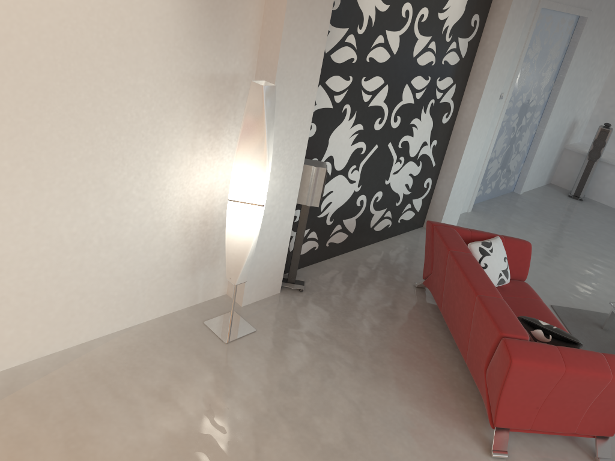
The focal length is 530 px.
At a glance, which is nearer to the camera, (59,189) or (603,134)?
(59,189)

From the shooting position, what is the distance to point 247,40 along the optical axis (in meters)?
3.34

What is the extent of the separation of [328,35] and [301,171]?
0.98m

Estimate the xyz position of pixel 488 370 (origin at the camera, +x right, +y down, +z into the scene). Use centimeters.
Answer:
(113, 87, 332)

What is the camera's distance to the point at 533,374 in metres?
3.02

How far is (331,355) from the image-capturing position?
12.5ft

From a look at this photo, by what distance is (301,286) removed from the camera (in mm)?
4475

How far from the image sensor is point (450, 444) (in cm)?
326

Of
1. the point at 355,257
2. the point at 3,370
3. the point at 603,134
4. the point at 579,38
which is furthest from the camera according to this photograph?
the point at 603,134

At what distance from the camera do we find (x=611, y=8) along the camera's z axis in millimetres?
7196

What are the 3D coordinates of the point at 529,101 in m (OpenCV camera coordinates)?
(2.88, -1.67, 6.91)

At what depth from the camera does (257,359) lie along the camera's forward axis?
11.9 feet

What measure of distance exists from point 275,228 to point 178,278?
80 cm

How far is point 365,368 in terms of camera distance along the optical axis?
3.75m

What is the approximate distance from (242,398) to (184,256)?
1084 millimetres

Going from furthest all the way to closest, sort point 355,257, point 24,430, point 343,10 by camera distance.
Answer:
point 355,257 → point 343,10 → point 24,430

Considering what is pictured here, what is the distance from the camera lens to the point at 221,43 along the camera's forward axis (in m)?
3.21

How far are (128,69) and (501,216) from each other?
5362 mm

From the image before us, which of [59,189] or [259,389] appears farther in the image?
[259,389]

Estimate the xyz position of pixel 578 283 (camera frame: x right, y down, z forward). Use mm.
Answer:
(2825, 549, 5561)

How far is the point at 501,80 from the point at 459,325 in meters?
2.93

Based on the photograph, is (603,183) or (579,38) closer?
(579,38)

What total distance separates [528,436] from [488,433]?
0.28m
